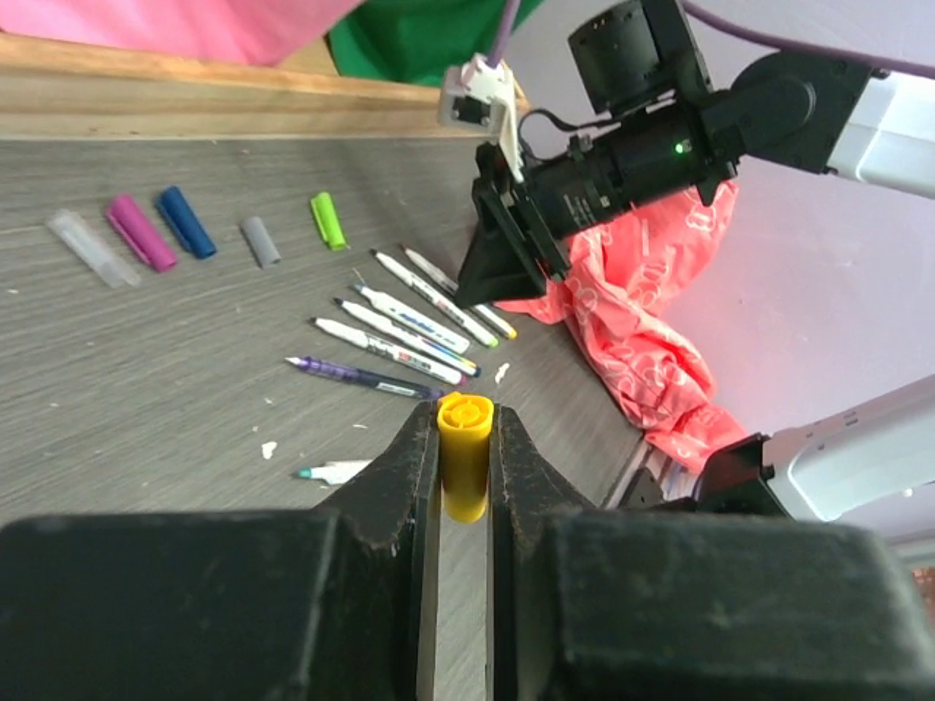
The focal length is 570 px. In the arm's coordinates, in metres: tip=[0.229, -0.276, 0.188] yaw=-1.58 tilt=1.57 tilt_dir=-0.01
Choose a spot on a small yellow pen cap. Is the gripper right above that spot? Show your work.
Small yellow pen cap: pixel (465, 456)
Going straight down, the gripper lands at: (179, 572)
Gap right in the picture ≈ -0.011 m (measured parallel to the ground, though from here the point appears right of the landing spot)
Gap up in the picture ≈ -0.021 m (measured parallel to the ground, though from here the point appears above the landing spot)
Picture right, in the arm's axes = (cos(yaw), sin(yaw)) = (cos(-1.58), sin(-1.58)) = (-0.009, -1.000)
Picture up, in the arm's axes = (-sin(yaw), cos(yaw)) = (1.000, -0.009)
Move = gap right × picture right + gap up × picture up = -0.011 × (-0.009, -1.000) + (-0.021) × (1.000, -0.009) = (-0.021, 0.011) m
Target = tip + move = (0.229, -0.276) + (-0.021, 0.011) = (0.208, -0.265) m
Length of the move = √((-0.021)² + 0.011²) = 0.024 m
Lined up (within 0.02 m)? 0.024 ≥ 0.02, so no
